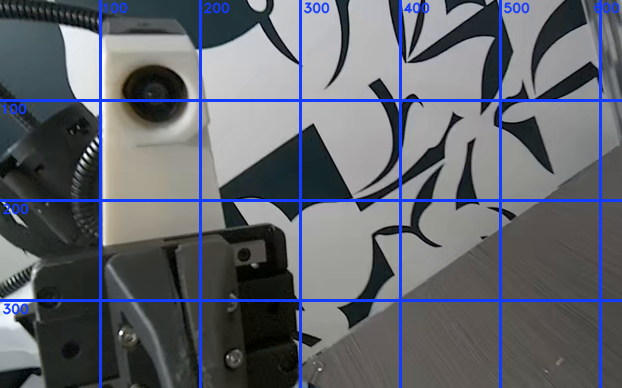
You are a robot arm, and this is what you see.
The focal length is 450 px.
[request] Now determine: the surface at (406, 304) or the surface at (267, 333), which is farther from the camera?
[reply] surface at (406, 304)
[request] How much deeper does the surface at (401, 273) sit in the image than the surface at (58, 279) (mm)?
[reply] 639
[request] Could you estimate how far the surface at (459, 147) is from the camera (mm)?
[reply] 754
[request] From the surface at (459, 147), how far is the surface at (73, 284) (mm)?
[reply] 685
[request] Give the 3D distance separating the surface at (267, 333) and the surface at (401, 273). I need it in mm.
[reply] 632
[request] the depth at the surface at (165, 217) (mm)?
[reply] 178
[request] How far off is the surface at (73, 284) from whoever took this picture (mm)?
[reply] 163
